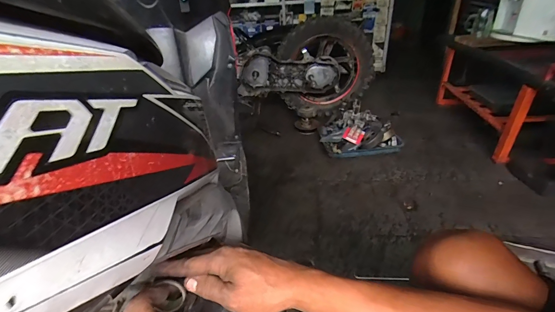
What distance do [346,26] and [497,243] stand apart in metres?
1.17

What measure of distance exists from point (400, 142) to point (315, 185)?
0.42 meters

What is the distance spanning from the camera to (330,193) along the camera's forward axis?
112.5 centimetres

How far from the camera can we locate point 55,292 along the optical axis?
3.88 inches

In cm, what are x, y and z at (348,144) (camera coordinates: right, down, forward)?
(30.5, -4.7, 129.3)

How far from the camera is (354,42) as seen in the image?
1.37 m

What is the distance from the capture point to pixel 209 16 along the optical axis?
74.2 centimetres

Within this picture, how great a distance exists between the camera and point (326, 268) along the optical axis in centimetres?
84.7

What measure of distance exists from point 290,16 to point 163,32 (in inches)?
49.30

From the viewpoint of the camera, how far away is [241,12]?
6.192ft

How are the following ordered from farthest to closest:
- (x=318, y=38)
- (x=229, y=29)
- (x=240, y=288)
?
(x=318, y=38) > (x=229, y=29) > (x=240, y=288)

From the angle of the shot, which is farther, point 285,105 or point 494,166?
point 285,105

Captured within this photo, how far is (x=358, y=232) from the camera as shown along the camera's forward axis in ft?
3.15

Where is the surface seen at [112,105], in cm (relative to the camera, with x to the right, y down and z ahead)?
(-7.7, -2.4, 14.1)

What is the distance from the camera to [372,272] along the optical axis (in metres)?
0.82

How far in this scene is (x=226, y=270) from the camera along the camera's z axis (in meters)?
0.31

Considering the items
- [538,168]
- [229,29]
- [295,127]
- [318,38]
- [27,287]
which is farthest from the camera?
[295,127]

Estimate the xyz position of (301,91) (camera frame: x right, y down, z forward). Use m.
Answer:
(0.118, -0.317, 1.492)

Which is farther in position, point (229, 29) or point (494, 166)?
point (494, 166)

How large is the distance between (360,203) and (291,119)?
25.34 inches

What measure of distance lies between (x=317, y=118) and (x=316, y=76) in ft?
0.74

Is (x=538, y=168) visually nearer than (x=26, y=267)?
No

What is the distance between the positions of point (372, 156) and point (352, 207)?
299 millimetres
